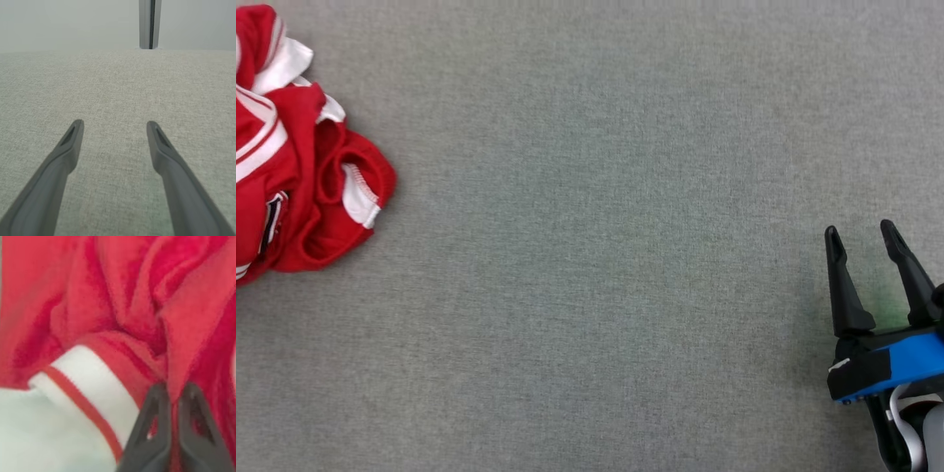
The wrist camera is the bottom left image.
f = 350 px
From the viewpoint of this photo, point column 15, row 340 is 15.7 cm away.
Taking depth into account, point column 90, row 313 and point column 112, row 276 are 1.8 cm apart.
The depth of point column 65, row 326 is 15.5 cm.
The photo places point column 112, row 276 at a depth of 15.0 cm.
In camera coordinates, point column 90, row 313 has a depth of 15.3 cm.
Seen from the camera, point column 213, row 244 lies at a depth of 14.7 cm.
